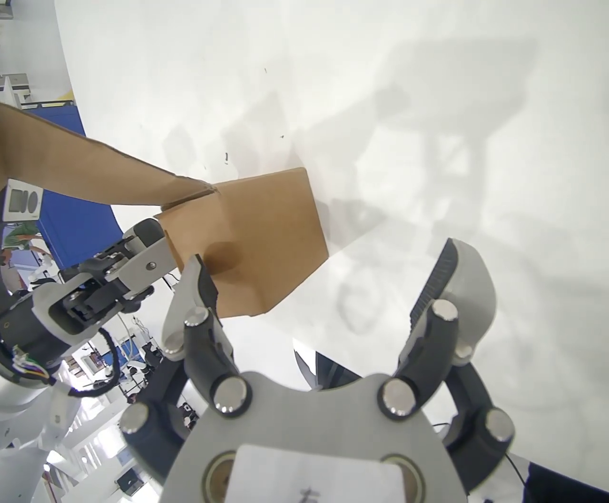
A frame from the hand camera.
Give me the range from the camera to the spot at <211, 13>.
Approx. 6.8 in.
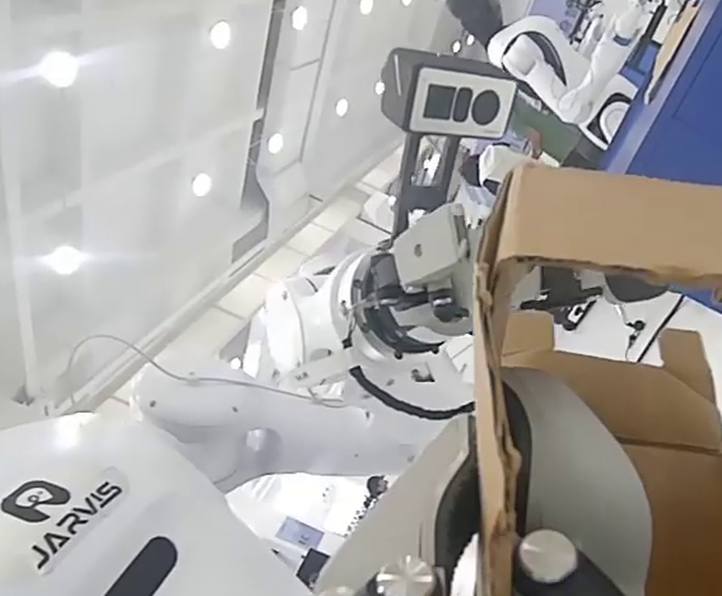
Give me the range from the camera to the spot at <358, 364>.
Approx. 14.8 in.
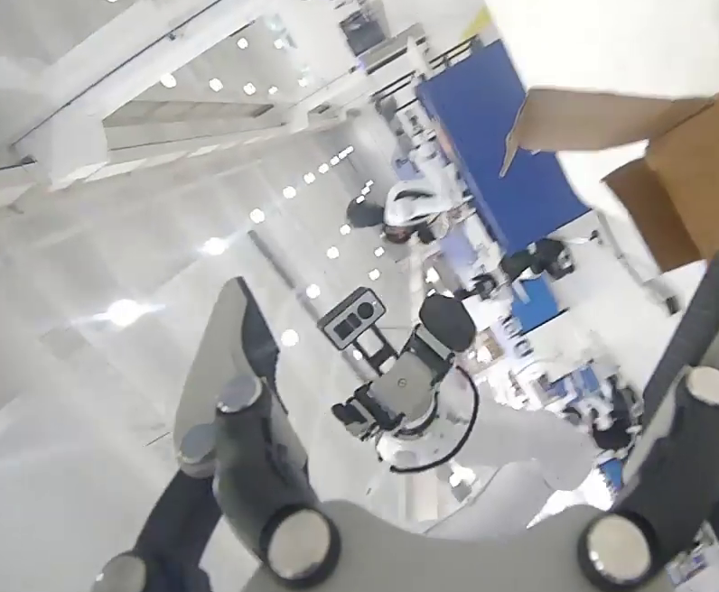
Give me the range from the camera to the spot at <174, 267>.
Approx. 204.7 in.
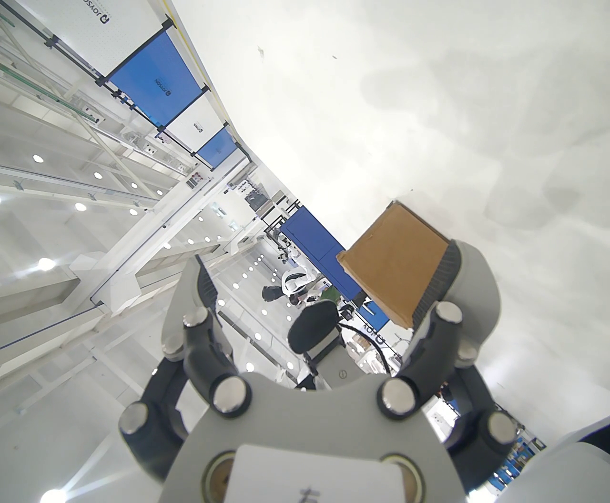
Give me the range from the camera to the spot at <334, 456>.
Approx. 1.9 in.
